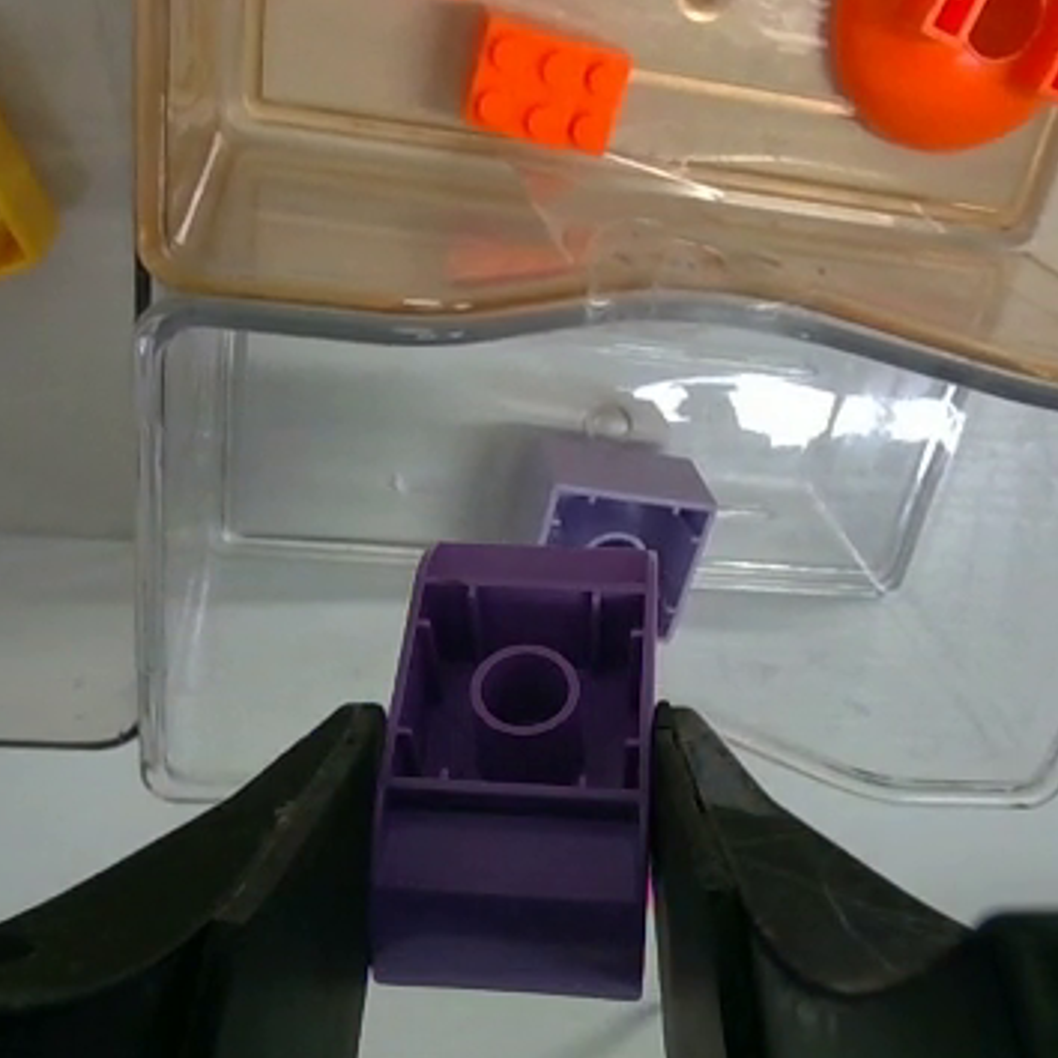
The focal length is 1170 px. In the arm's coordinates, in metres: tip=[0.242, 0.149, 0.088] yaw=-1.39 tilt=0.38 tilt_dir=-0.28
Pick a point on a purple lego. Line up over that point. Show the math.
Purple lego: at (512, 793)
Going straight down, the gripper lands at: (512, 730)
Error right in the picture: about -0.002 m
Error up in the picture: about 0.005 m (measured parallel to the ground, though from here the point appears below the landing spot)
Picture right, in the arm's axes = (cos(yaw), sin(yaw)) = (cos(-1.39), sin(-1.39)) = (0.180, -0.984)
Picture up, in the arm's axes = (-sin(yaw), cos(yaw)) = (0.984, 0.180)
Move = error right * picture right + error up * picture up = -0.002 * (0.180, -0.984) + 0.005 * (0.984, 0.180) = (0.005, 0.003) m
Goal = tip + move = (0.242, 0.149) + (0.005, 0.003) = (0.247, 0.152) m
Length of the move = sqrt(0.005^2 + 0.003^2) = 0.006 m
Lined up before the move (within 0.02 m)? 0.006 < 0.02, so yes
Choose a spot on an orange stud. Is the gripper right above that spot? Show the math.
Orange stud: at (545, 91)
Going straight down, the gripper lands at: (512, 730)
Error right in the picture: about 0.018 m
Error up in the picture: about 0.066 m
Picture right, in the arm's axes = (cos(yaw), sin(yaw)) = (cos(-1.39), sin(-1.39)) = (0.180, -0.984)
Picture up, in the arm's axes = (-sin(yaw), cos(yaw)) = (0.984, 0.180)
Move = error right * picture right + error up * picture up = 0.018 * (0.180, -0.984) + 0.066 * (0.984, 0.180) = (0.068, -0.006) m
Goal = tip + move = (0.242, 0.149) + (0.068, -0.006) = (0.310, 0.143) m
Length of the move = sqrt(0.068^2 + (-0.006)^2) = 0.068 m
Lined up (within 0.02 m)? 0.068 >= 0.02, so no
